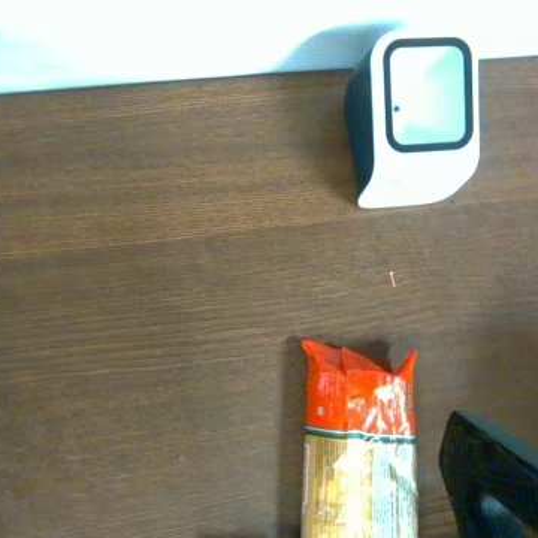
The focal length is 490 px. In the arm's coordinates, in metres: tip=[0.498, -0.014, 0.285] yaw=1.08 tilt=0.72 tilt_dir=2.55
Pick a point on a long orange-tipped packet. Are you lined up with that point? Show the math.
Long orange-tipped packet: pixel (359, 501)
Where the gripper would land if lowered straight down: (172, 409)
Offset right in the picture ≈ 0.134 m
Offset up in the picture ≈ -0.062 m
Picture right, in the arm's axes = (cos(yaw), sin(yaw)) = (cos(1.08), sin(1.08)) = (0.471, 0.882)
Picture up, in the arm's axes = (-sin(yaw), cos(yaw)) = (-0.882, 0.471)
Move = offset right × picture right + offset up × picture up = 0.134 × (0.471, 0.882) + (-0.062) × (-0.882, 0.471) = (0.118, 0.089) m
Goal = tip + move = (0.498, -0.014) + (0.118, 0.089) = (0.616, 0.075) m
Distance to move = √(0.118² + 0.089²) = 0.148 m
Lined up (within 0.02 m)? 0.148 ≥ 0.02, so no
